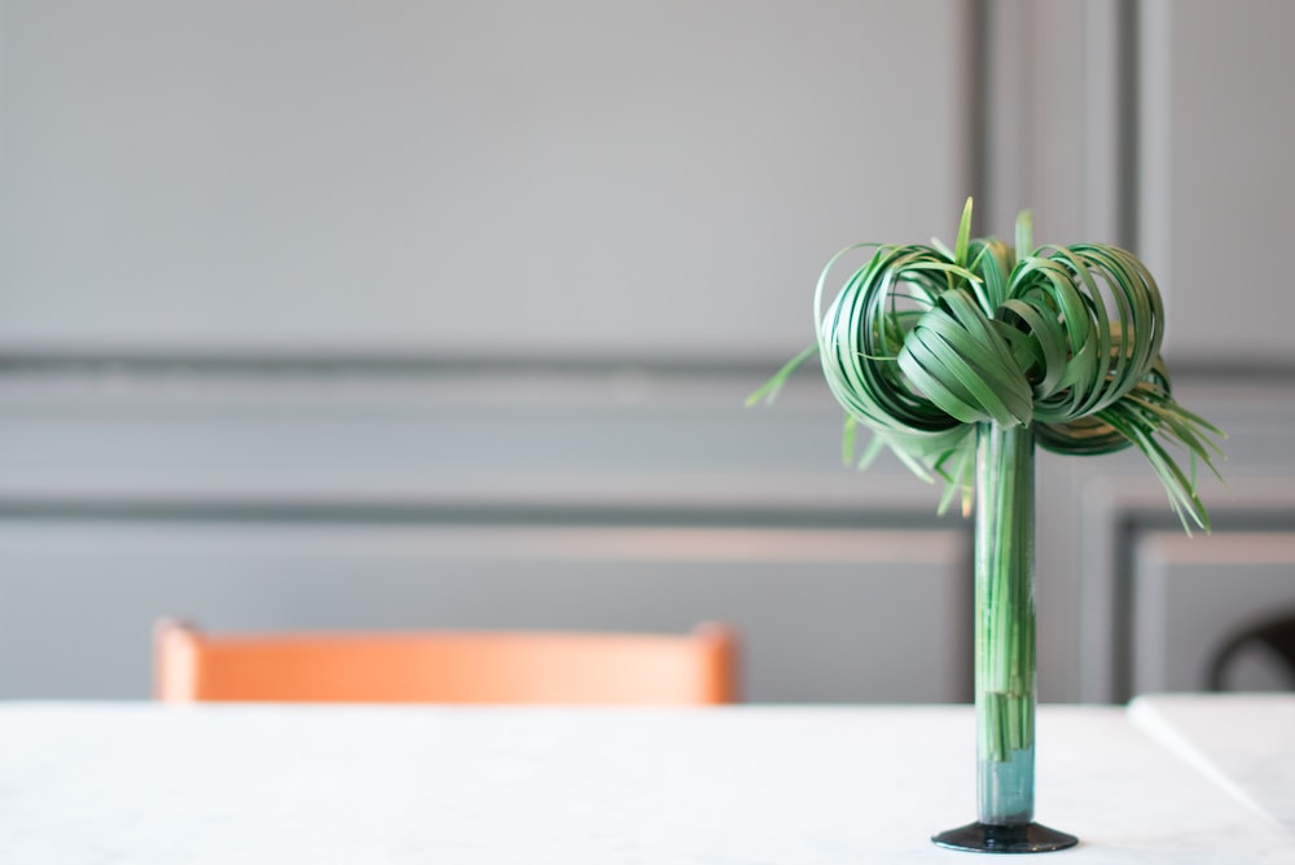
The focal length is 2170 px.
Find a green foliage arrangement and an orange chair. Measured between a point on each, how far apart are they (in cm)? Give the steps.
Green foliage arrangement: pixel (987, 422), depth ≈ 100.4 cm
Orange chair: pixel (446, 667), depth ≈ 161.8 cm
Difference across the image ≈ 35.6 cm
Depth difference = 161.8 − 100.4 = 61.4 cm
Total distance = √(difference across the image² + depth difference²) = √(35.6² + 61.4²) = 71.0 cm
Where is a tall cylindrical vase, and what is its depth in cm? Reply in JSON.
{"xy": [1006, 649], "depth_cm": 99.8}
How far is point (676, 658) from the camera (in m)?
1.562
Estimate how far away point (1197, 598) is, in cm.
222.0
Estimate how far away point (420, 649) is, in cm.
161.9
